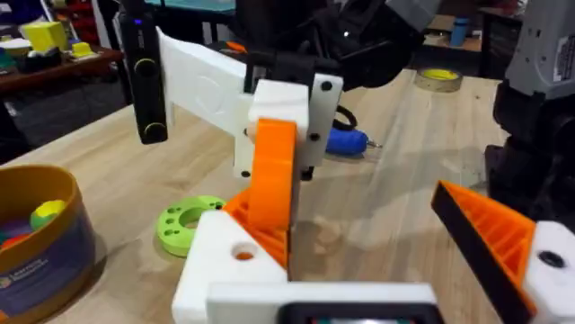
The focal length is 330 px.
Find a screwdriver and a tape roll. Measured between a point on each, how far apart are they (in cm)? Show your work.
Screwdriver: pixel (348, 142), depth ≈ 50.8 cm
Tape roll: pixel (437, 80), depth ≈ 75.1 cm
Gap in the image plane ≈ 29.9 cm
Depth gap = 75.1 − 50.8 = 24.3 cm
Distance = √(gap in the image plane² + depth gap²) = √(29.9² + 24.3²) = 38.5 cm
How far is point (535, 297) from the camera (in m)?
0.10
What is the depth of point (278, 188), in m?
0.14
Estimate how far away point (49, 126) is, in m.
2.60
